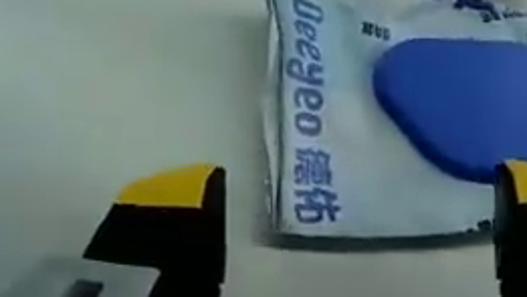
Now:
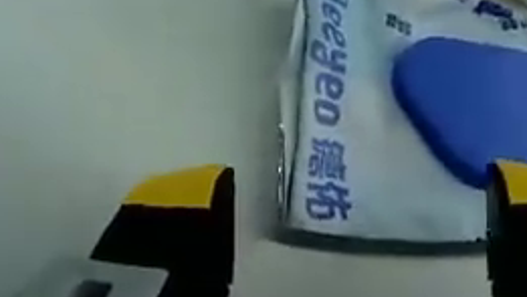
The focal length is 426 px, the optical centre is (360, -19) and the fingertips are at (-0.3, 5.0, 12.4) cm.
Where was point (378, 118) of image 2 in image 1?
[362, 123]
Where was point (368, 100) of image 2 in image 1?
[350, 107]
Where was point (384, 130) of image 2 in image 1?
[369, 134]
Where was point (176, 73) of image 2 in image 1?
[164, 98]
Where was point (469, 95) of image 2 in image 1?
[453, 91]
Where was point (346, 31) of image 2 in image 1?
[321, 45]
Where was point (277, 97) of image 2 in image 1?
[259, 113]
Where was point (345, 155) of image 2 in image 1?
[331, 162]
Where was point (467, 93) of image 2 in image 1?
[451, 90]
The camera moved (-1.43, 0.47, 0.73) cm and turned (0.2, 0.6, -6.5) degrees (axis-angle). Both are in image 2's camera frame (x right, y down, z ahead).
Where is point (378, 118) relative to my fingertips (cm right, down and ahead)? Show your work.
Match in image 1: (362, 123)
Lens distortion: small
With the camera's turn undone = (362, 123) rotated by (-0.2, -0.6, 6.5) degrees = (341, 124)
Shift in x = 341 - 378 = -37 px
Pixels from centre = 341 - 360 = -19 px
Depth = (focal length · move right - pixels from centre · move ahead) / shift = (426 · (-1.43) - (-19) · 0.73) / (-37) = (-609.18 - (-13.87)) / (-37) = -595.31 / (-37) = 16.1 cm
Right of the camera ≈ 0.7 cm
Down from the camera ≈ 5.4 cm
Offset = (right, down, depth) - fingertips = (0.7, 5.4, 16.1) - (-0.3, 5.0, 12.4) = (1.0, 0.4, 3.7) cm
Between the fingers? no
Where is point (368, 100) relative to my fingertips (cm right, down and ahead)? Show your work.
Match in image 1: (350, 107)
Lens distortion: small
With the camera's turn undone = (350, 107) rotated by (-0.2, -0.6, 6.5) degrees = (331, 106)
Shift in x = 331 - 368 = -37 px
Pixels from centre = 331 - 360 = -29 px
Depth = (focal length · move right - pixels from centre · move ahead) / shift = (426 · (-1.43) - (-29) · 0.73) / (-37) = (-609.18 - (-21.17)) / (-37) = -588.01 / (-37) = 15.9 cm
Right of the camera ≈ 0.3 cm
Down from the camera ≈ 4.6 cm
Offset = (right, down, depth) - fingertips = (0.3, 4.6, 15.9) - (-0.3, 5.0, 12.4) = (0.6, -0.4, 3.5) cm
Between the fingers? no
